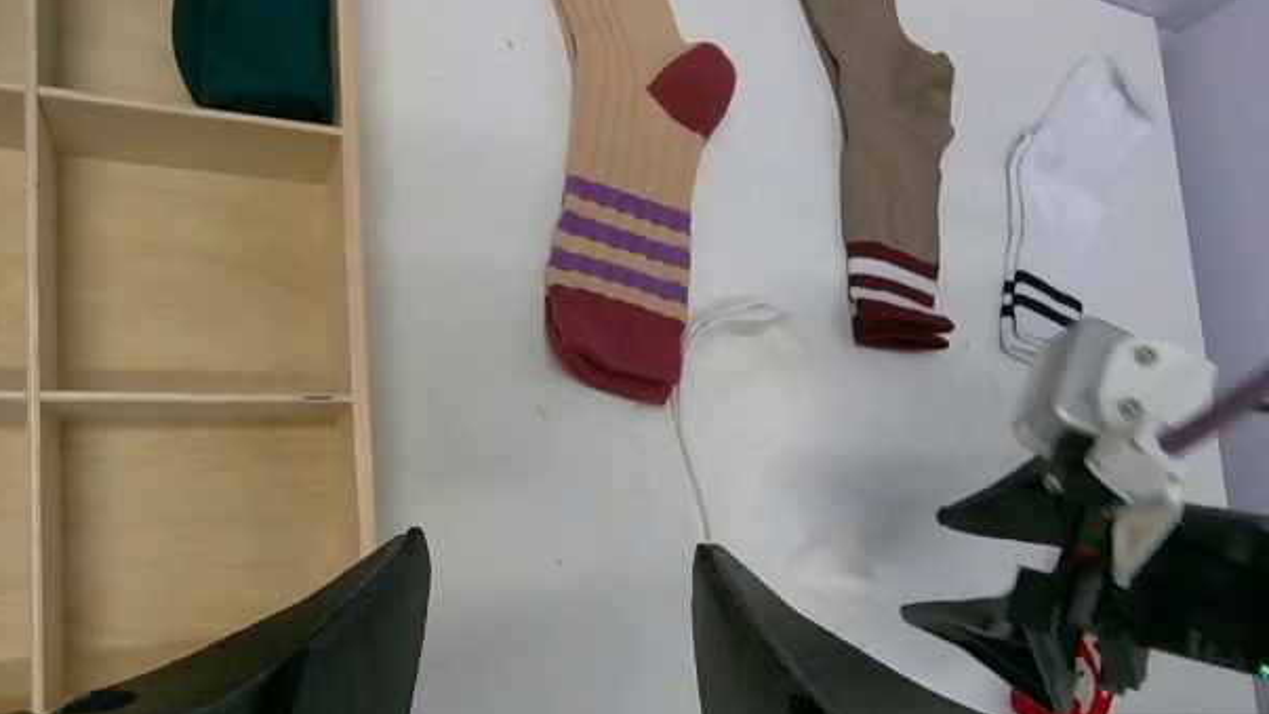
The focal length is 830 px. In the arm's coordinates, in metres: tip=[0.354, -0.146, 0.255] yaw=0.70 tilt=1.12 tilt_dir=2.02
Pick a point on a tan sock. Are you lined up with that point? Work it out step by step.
Tan sock: pixel (653, 91)
Where the gripper would land if it went straight down: (333, 586)
Error right in the image ≈ 0.148 m
Error up in the image ≈ 0.270 m
Image right, in the arm's axes = (cos(yaw), sin(yaw)) = (cos(0.70), sin(0.70)) = (0.765, 0.644)
Image up, in the arm's axes = (-sin(yaw), cos(yaw)) = (-0.644, 0.765)
Move = error right · image right + error up · image up = 0.148 · (0.765, 0.644) + 0.270 · (-0.644, 0.765) = (-0.061, 0.302) m
Target = tip + move = (0.354, -0.146) + (-0.061, 0.302) = (0.293, 0.156) m
Distance to move = √((-0.061)² + 0.302²) = 0.308 m
Lined up (within 0.02 m)? 0.308 ≥ 0.02, so no
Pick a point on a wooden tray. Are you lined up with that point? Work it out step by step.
Wooden tray: pixel (148, 424)
Where the gripper would land if it went straight down: (333, 586)
Error right in the image ≈ -0.079 m
Error up in the image ≈ 0.063 m
Image right, in the arm's axes = (cos(yaw), sin(yaw)) = (cos(0.70), sin(0.70)) = (0.765, 0.644)
Image up, in the arm's axes = (-sin(yaw), cos(yaw)) = (-0.644, 0.765)
Move = error right · image right + error up · image up = -0.079 · (0.765, 0.644) + 0.063 · (-0.644, 0.765) = (-0.101, -0.003) m
Target = tip + move = (0.354, -0.146) + (-0.101, -0.003) = (0.253, -0.149) m
Distance to move = √((-0.101)² + (-0.003)²) = 0.101 m
Lined up (within 0.02 m)? 0.101 ≥ 0.02, so no
